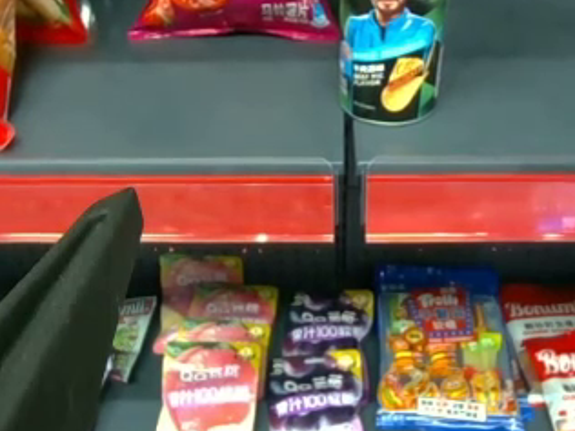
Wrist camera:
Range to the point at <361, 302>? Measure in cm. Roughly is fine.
Roughly 75cm

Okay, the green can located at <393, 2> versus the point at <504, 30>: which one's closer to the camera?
The green can located at <393, 2>

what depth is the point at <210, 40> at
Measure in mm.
Roughly 491mm

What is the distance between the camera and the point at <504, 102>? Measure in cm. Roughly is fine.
Roughly 39cm

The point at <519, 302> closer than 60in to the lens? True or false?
True

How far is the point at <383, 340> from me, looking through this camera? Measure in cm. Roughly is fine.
Roughly 69cm

